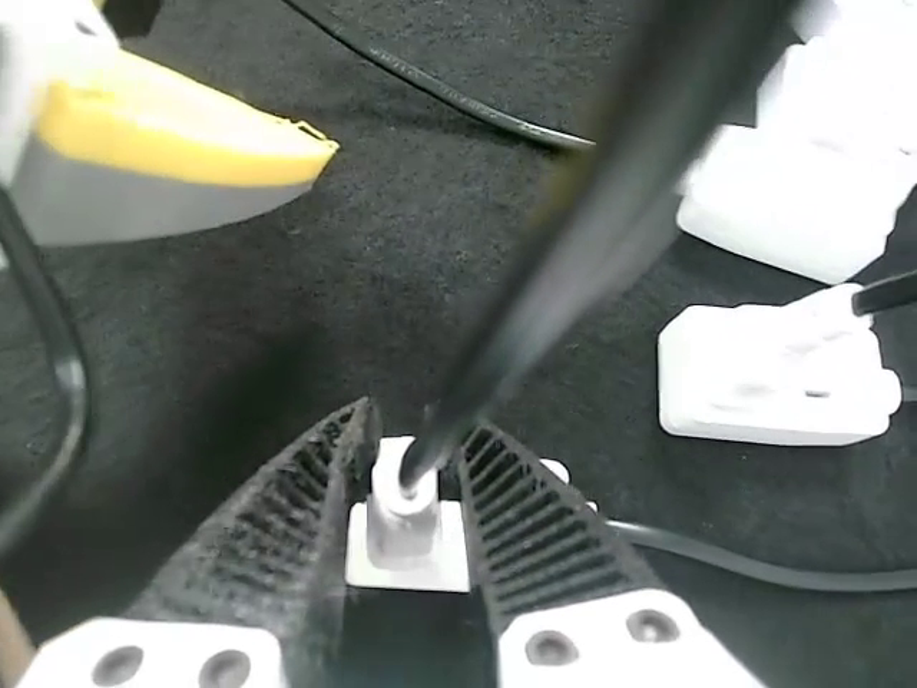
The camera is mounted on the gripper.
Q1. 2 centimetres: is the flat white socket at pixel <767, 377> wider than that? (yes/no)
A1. Yes

